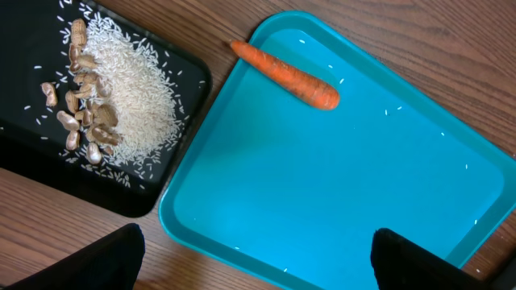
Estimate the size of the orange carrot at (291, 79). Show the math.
Real span: about 12.1 cm
Endpoints: (234, 51), (338, 103)
Span in pixels = sqrt((338 - 234)^2 + (103 - 51)^2) = 116 px
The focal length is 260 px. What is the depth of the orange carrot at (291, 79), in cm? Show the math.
Distance = focal length * real span / span in pixels = 260 * 12.1 / 116 = 27.1 cm
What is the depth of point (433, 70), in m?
0.307
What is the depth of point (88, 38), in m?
0.261
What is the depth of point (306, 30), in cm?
27.6
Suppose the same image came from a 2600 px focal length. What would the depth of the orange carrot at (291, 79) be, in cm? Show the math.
Distance = focal length * real span / span in pixels = 2600 * 12.1 / 116 = 271.2 cm
